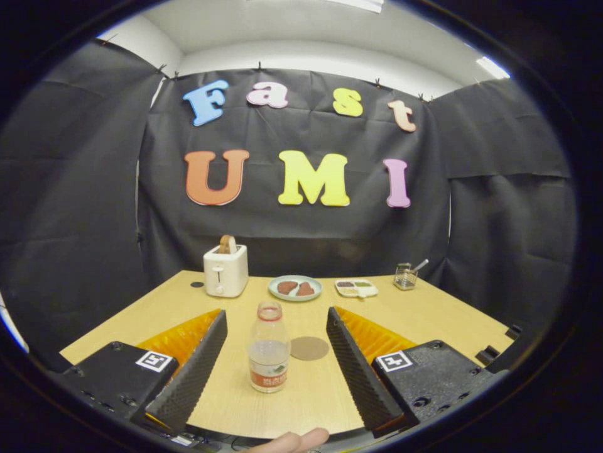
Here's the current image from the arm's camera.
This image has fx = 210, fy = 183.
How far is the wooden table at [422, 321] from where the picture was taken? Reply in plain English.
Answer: Roughly 450 millimeters.
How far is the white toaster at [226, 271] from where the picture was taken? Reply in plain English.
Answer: Roughly 604 millimeters.
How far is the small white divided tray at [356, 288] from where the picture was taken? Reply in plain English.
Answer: Roughly 719 millimeters.
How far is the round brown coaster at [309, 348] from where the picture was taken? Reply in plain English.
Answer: Roughly 370 millimeters.
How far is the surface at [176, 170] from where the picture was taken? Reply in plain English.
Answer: Roughly 838 millimeters.
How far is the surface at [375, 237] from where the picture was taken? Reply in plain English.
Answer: Roughly 999 millimeters.
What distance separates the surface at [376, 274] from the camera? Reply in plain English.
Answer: Estimated at 1006 millimeters.
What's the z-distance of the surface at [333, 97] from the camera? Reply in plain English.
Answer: 969 millimeters.
